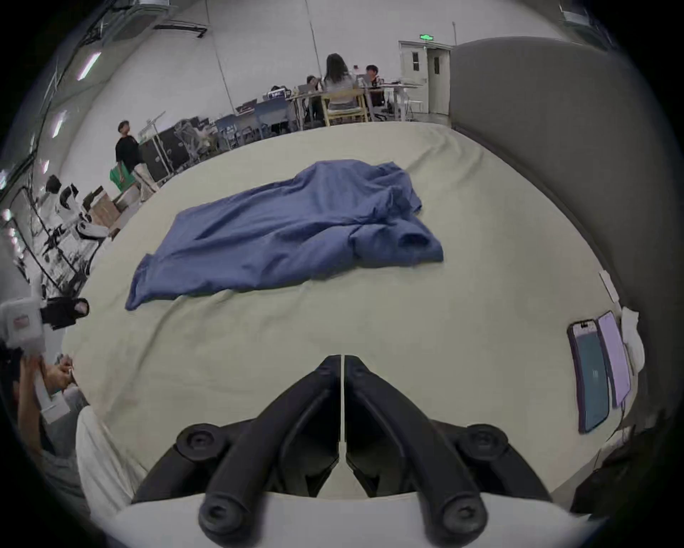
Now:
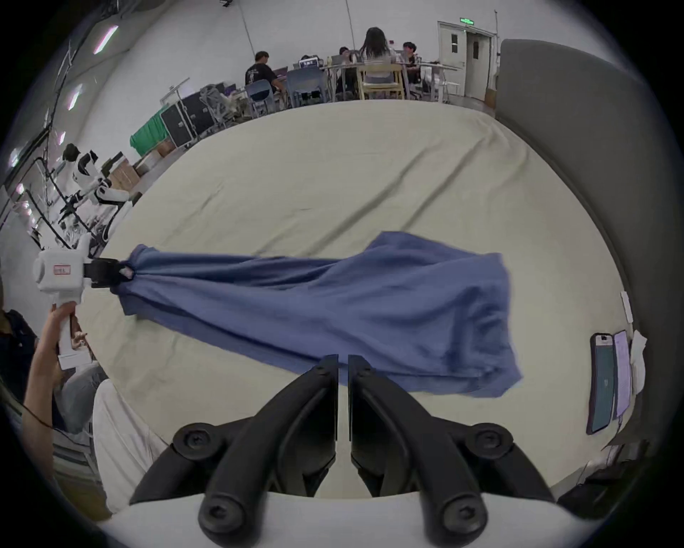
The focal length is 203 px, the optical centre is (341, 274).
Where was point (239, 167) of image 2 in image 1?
[202, 202]
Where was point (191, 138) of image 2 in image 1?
[167, 174]
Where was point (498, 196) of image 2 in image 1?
[446, 198]
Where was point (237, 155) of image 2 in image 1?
[202, 190]
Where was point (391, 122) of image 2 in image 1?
[344, 144]
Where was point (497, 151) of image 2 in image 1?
[448, 156]
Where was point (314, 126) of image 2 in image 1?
[272, 156]
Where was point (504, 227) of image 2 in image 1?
[451, 228]
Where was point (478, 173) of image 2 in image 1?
[425, 180]
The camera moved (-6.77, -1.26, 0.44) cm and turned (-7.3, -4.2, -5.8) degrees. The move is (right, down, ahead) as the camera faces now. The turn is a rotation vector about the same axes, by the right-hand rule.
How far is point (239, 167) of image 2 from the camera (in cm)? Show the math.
Match in image 1: (202, 202)
Lens distortion: too large to triangulate
Depth by eye: about 52.3 cm
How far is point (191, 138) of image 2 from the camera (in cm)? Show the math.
Match in image 1: (167, 174)
Lens distortion: too large to triangulate
Depth by eye: about 320.0 cm
